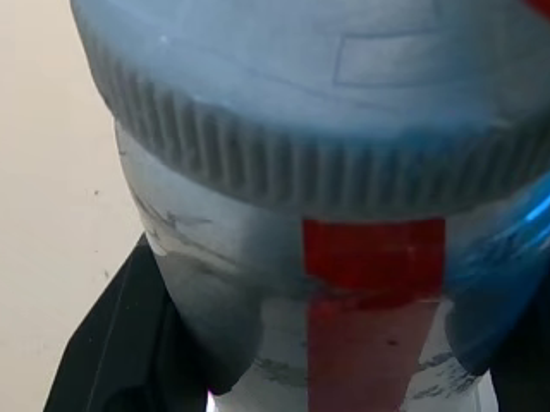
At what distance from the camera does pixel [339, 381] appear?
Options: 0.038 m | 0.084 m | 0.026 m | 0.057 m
0.084 m
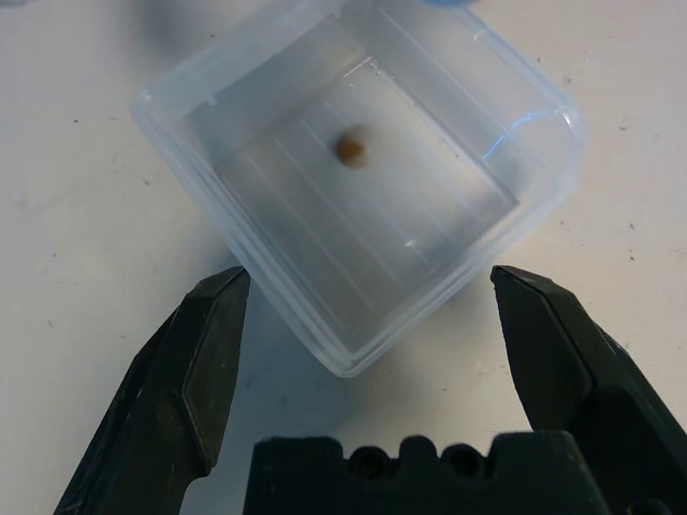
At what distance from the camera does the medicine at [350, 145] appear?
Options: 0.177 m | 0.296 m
0.177 m
